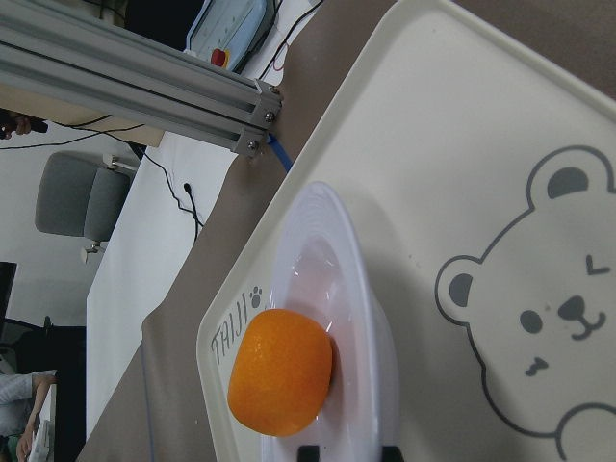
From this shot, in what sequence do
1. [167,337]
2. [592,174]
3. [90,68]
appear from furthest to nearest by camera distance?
1. [167,337]
2. [90,68]
3. [592,174]

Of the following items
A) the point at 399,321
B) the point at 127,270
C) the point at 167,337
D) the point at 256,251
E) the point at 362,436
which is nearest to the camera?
the point at 362,436

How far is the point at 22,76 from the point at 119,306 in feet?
3.13

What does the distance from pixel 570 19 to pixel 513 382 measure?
0.17 meters

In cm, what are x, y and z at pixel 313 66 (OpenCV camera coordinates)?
(0.4, -13.9, 38.0)

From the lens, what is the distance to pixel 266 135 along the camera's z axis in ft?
1.40

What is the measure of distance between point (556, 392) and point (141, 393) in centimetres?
56.4

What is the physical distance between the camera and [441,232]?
0.808 ft

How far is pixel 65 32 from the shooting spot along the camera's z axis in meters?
0.31

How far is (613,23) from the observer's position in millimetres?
191

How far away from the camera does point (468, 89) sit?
0.809 ft

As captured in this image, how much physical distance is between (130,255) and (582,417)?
117.3cm

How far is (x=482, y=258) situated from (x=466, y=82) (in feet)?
0.33

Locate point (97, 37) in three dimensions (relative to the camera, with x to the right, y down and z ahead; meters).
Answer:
(-0.153, -0.140, 0.323)

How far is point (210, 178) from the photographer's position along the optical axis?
0.80m

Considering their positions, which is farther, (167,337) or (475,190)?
(167,337)

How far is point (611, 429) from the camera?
166 mm

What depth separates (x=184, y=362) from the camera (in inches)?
20.02

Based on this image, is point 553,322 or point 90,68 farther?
point 90,68

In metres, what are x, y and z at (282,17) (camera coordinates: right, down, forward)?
(-0.039, -0.322, 0.676)

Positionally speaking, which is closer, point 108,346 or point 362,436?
point 362,436

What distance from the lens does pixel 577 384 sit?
0.586ft

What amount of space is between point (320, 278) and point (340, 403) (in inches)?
2.80
